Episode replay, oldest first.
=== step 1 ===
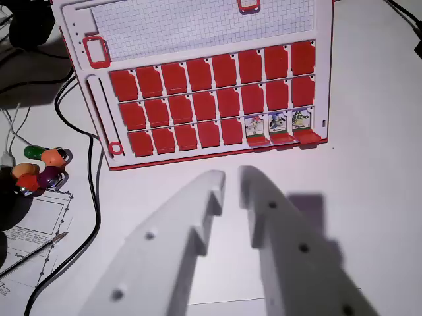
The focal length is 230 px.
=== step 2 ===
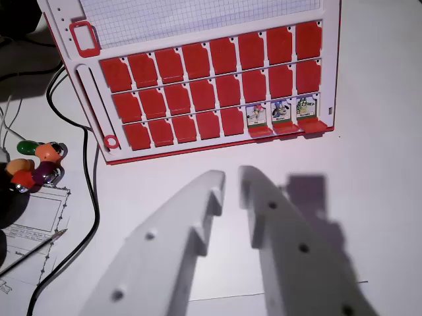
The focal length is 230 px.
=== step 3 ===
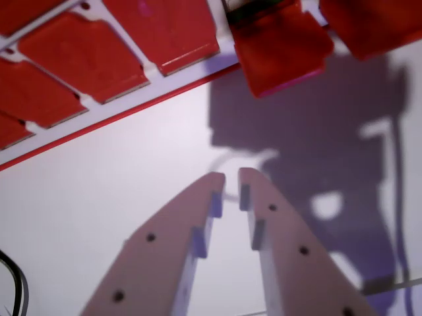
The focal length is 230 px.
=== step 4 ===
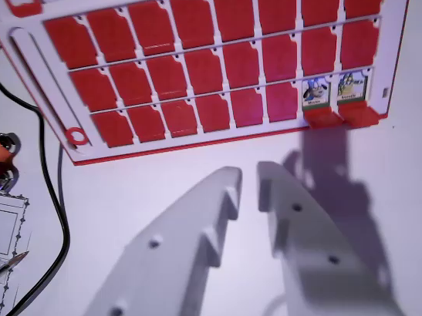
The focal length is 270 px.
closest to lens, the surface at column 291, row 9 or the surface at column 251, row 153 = the surface at column 291, row 9
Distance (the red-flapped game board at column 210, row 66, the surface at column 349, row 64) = 12cm
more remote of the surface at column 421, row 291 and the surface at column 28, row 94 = the surface at column 28, row 94
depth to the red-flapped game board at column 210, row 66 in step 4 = 21cm
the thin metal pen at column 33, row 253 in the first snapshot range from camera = 30cm
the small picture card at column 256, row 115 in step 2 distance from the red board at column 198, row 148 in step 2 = 9cm
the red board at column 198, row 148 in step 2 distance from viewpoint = 31cm
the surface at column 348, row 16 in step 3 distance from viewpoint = 7cm
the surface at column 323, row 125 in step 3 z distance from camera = 12cm
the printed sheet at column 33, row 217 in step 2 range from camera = 31cm
